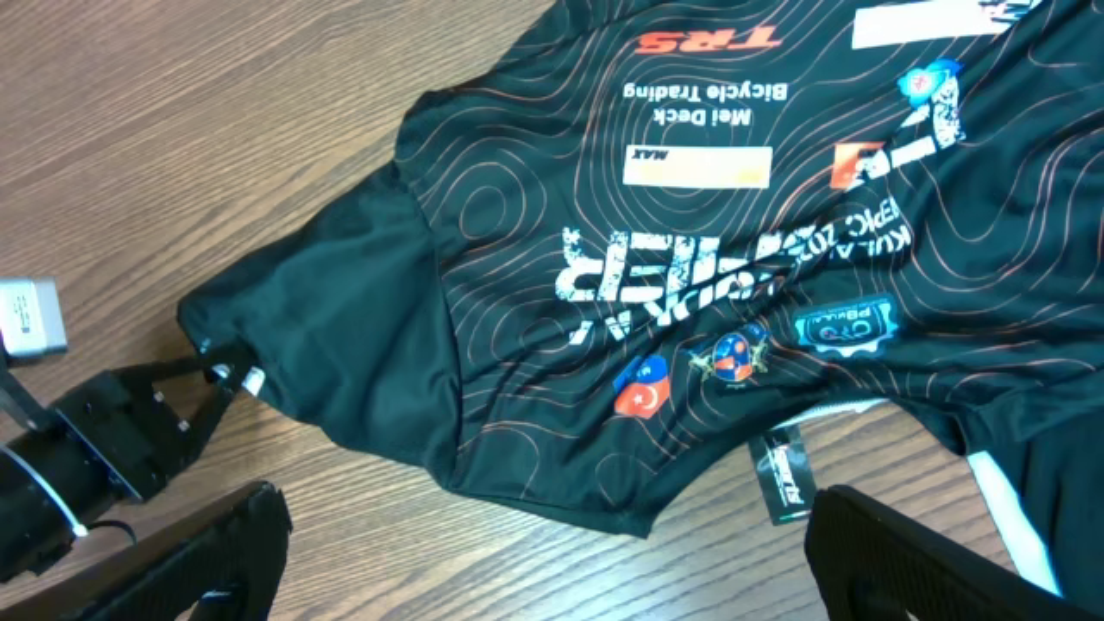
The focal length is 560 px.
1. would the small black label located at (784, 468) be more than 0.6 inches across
Yes
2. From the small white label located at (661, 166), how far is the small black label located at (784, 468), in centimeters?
roughly 19.5 centimeters
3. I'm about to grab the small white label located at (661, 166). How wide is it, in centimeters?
I'd put it at 2.6 centimeters.
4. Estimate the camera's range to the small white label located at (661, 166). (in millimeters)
351 millimeters, roughly.
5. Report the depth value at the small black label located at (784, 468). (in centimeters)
It's about 32.2 centimeters away.
